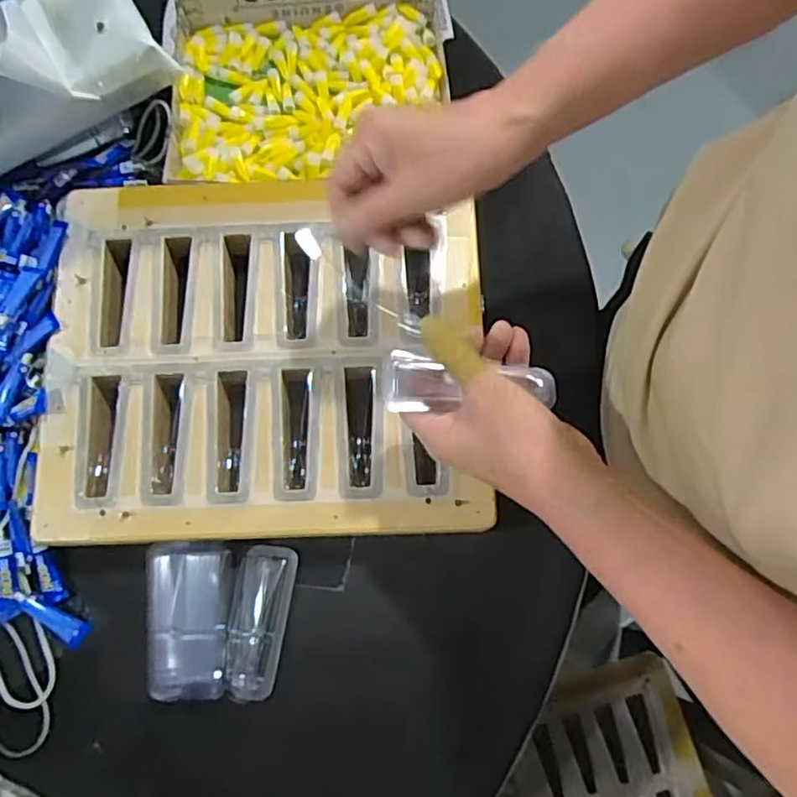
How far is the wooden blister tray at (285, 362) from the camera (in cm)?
52.3
